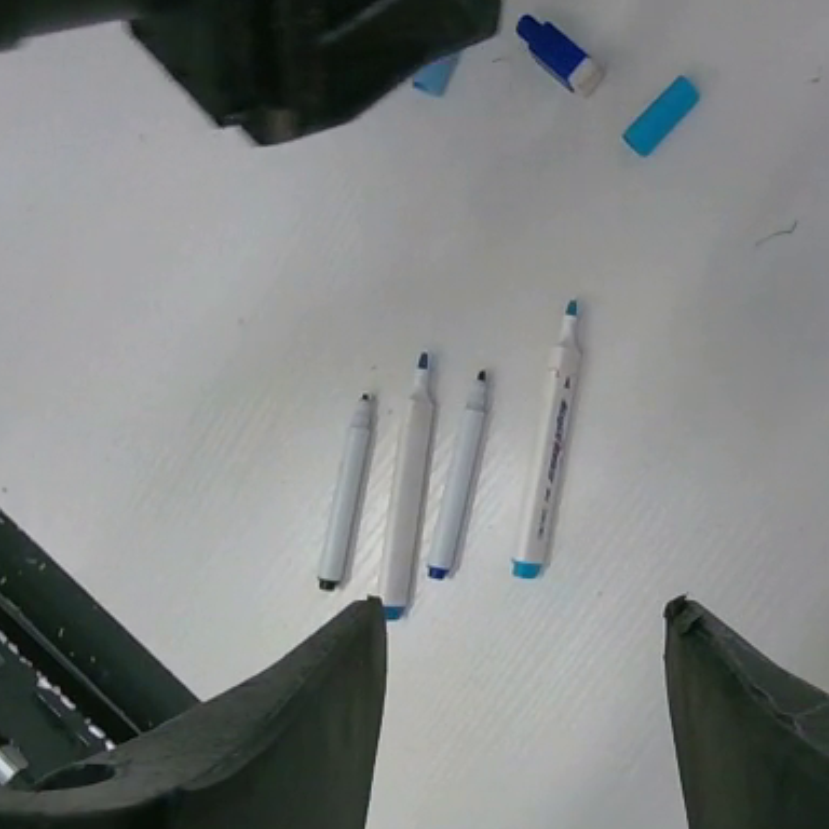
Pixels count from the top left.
Straight-line range from the fingertips to the blue cap at (676,102): 25 centimetres.
Straight-line range from the fingertips to the white marker pen at (562,378): 19 centimetres.
